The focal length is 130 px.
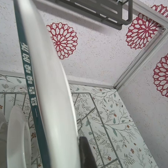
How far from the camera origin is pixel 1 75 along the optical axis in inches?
18.73

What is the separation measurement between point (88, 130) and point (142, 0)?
52.1 centimetres

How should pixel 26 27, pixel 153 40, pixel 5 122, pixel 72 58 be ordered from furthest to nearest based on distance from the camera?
pixel 153 40 > pixel 72 58 > pixel 5 122 > pixel 26 27

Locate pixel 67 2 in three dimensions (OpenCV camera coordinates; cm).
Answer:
(-4.5, -20.5, 31.7)

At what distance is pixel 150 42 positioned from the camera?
0.647 metres

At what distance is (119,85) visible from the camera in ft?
2.700

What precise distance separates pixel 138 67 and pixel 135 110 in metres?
0.228

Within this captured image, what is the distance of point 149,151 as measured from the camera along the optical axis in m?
0.593

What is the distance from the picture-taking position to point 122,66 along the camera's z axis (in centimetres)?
74.2

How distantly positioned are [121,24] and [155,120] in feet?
1.538

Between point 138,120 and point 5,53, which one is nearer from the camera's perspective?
point 5,53

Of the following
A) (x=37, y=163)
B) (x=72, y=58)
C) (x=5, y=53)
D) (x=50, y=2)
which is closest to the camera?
(x=37, y=163)

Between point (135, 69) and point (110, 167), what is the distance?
492 millimetres

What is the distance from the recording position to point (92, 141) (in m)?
0.489

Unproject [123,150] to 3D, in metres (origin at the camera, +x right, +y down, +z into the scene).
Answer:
(0.151, 0.244, 0.529)

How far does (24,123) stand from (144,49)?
2.170 feet

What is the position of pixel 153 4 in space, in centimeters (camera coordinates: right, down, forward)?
(28.0, -30.7, 50.5)

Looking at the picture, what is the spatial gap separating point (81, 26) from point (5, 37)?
29.2 centimetres

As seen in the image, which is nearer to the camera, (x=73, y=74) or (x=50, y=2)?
(x=50, y=2)

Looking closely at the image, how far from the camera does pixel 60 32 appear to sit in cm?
48.1

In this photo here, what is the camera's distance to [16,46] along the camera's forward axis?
18.45 inches

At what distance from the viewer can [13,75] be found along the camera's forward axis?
0.509m

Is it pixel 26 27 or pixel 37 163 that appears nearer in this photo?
pixel 26 27
